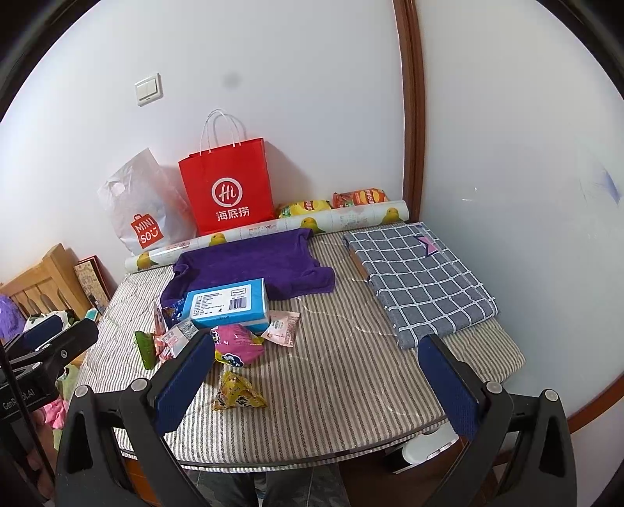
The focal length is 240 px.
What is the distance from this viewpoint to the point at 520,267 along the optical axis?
38.5cm

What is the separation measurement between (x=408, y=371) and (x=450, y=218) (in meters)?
0.50

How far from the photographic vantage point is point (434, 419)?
24.9 centimetres

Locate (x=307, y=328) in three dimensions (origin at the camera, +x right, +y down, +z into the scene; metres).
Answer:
(-0.016, 0.109, 0.407)

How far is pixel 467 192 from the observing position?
1.712ft

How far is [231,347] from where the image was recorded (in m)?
0.31

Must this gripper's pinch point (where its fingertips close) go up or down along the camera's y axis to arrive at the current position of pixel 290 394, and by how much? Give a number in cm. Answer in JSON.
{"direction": "down", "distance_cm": 14.6}

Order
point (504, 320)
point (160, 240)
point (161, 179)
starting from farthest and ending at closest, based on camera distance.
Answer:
point (160, 240)
point (161, 179)
point (504, 320)

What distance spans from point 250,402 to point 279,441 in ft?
0.22

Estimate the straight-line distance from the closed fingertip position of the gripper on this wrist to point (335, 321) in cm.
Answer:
29.2

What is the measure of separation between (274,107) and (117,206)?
0.52 metres

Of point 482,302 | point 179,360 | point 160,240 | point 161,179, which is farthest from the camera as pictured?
point 160,240

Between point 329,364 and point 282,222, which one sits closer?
point 329,364

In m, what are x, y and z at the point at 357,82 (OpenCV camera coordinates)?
(0.120, -0.542, 0.556)

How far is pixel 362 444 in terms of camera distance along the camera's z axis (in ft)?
0.79

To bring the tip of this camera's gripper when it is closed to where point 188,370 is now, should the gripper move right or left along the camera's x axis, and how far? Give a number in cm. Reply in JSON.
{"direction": "left", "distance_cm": 5.3}

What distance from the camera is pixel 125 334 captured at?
0.40 m

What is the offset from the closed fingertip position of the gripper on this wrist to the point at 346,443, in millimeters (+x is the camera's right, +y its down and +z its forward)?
(37, 189, 114)

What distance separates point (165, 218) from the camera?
1.827 feet

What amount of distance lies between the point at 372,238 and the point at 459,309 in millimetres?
269

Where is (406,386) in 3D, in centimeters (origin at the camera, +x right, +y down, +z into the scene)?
(12.9, 17.4, 29.8)

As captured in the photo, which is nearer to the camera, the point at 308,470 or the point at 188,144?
the point at 308,470

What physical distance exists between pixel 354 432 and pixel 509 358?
290 millimetres

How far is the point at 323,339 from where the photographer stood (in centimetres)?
38.1

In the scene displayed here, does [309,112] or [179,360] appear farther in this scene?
[309,112]

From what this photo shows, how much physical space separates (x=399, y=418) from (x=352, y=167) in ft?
2.29

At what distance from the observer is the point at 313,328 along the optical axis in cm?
40.6
